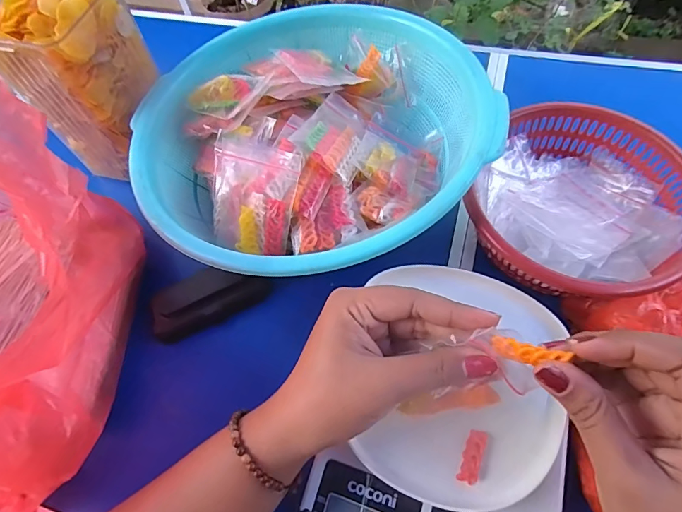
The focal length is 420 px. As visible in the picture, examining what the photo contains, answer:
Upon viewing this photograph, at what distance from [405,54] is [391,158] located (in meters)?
0.129

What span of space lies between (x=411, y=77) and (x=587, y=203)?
0.207m

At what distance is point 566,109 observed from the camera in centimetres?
37.0

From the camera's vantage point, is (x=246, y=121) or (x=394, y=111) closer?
(x=246, y=121)

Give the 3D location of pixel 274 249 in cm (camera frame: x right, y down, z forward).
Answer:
(-5.3, -0.5, 33.2)

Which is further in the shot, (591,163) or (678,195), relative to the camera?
(591,163)

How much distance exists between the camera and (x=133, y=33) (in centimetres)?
39.1

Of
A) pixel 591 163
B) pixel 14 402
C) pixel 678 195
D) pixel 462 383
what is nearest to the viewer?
pixel 462 383

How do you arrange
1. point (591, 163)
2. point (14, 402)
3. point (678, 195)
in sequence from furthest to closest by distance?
point (591, 163), point (678, 195), point (14, 402)

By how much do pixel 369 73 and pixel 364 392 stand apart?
0.318 metres

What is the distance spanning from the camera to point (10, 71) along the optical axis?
35.6cm

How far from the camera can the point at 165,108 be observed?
393mm

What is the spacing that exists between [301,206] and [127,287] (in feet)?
0.596

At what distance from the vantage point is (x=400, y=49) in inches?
16.42

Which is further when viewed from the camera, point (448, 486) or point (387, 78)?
point (387, 78)

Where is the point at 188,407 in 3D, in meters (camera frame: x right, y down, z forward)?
(-0.131, 0.129, 0.360)

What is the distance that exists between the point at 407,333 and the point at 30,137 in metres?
0.221

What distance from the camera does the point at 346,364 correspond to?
0.749 feet

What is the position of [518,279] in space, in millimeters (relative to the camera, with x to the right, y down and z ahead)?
(148, 19, 350)

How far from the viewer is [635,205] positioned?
0.359 metres

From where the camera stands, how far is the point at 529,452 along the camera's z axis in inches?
10.63

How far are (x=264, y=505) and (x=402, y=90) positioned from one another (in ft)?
1.268

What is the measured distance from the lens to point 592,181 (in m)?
0.378
